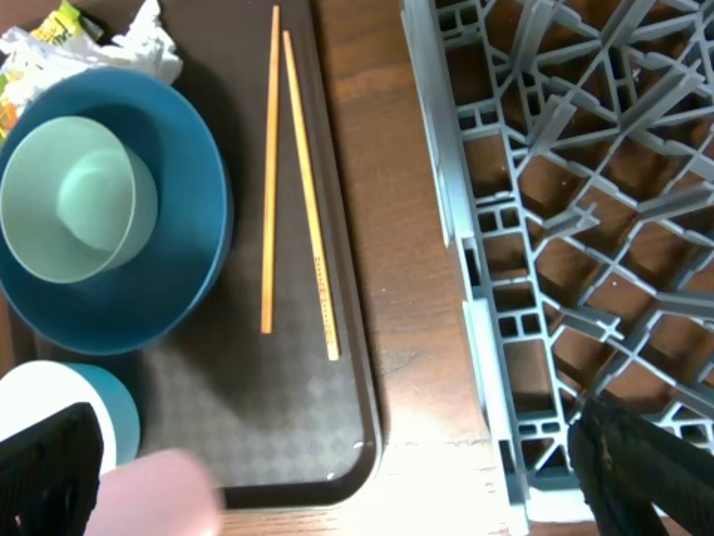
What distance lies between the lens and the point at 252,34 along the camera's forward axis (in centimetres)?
35.6

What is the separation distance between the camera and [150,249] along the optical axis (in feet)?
1.199

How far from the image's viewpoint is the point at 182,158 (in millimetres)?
353

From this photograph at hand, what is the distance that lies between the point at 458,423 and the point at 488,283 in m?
0.130

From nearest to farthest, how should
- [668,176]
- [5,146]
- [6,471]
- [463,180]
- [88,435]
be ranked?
[6,471] → [88,435] → [463,180] → [668,176] → [5,146]

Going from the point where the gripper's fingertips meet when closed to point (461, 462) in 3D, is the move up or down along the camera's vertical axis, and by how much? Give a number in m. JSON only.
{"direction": "down", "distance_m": 0.094}

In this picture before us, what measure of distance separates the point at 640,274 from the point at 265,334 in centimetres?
24.8

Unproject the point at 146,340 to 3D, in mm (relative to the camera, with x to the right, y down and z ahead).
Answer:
(-146, 50, 326)

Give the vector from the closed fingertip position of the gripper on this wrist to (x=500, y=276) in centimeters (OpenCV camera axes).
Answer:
(9.6, -2.9, 21.8)

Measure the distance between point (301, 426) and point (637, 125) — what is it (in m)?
0.286

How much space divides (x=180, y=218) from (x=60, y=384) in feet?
0.502

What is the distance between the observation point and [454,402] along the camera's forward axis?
1.065ft

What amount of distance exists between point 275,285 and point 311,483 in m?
0.144

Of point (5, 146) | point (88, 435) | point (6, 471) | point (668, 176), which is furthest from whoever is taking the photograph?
point (5, 146)

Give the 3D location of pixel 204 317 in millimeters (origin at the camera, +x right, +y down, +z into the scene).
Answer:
(-116, 38, 360)

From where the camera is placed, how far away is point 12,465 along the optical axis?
0.229 feet

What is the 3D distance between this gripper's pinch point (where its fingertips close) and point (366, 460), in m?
0.258

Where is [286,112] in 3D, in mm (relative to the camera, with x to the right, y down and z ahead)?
(-52, -113, 349)

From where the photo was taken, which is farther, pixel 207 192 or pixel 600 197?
pixel 207 192

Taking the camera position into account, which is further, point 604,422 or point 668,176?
point 668,176

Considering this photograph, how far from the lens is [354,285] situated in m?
0.331

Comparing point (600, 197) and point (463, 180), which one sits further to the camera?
point (600, 197)

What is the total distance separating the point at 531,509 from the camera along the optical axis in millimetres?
296

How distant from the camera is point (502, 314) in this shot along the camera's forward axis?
0.306 meters

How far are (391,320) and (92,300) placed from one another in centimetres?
23.5

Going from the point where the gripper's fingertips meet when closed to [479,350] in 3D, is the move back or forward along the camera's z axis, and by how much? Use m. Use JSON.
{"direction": "forward", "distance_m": 0.132}

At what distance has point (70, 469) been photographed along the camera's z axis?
3.31 inches
